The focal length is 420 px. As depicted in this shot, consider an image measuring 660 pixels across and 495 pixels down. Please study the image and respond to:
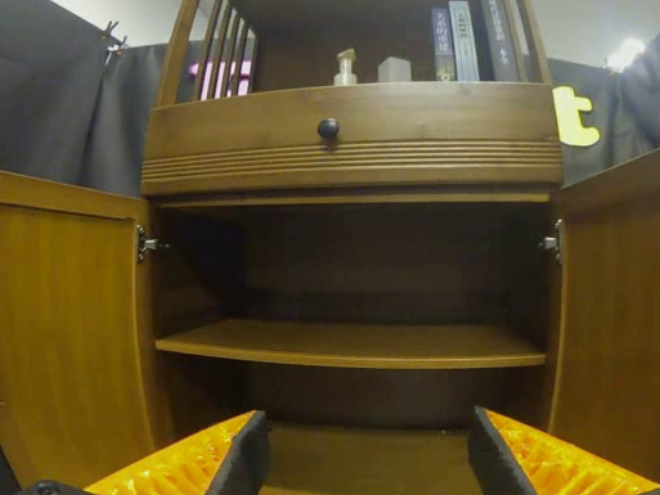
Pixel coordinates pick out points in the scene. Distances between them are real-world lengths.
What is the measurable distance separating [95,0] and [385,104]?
163.7 cm

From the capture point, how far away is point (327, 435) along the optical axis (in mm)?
826

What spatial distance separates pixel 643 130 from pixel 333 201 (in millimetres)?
1184

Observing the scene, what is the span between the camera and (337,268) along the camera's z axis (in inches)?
33.84

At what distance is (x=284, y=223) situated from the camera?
88.6 centimetres

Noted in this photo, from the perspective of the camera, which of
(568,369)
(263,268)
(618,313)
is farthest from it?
(263,268)

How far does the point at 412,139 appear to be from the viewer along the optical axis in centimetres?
46.4

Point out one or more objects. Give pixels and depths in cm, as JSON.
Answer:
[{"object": "open bottom shelf", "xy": [366, 446], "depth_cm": 76.3}]

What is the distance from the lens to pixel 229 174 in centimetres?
50.3

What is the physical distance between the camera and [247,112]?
0.51m

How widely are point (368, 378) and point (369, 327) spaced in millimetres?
228

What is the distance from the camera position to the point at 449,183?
0.45 m

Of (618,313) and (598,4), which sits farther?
(598,4)

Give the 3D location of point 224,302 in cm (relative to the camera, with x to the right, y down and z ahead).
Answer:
(-21.1, 12.4, 79.6)

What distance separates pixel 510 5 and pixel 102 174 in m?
1.19

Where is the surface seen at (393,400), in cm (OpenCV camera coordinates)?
(13.4, 38.7, 85.4)

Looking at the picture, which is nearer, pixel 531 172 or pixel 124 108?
pixel 531 172

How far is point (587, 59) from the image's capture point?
1275mm
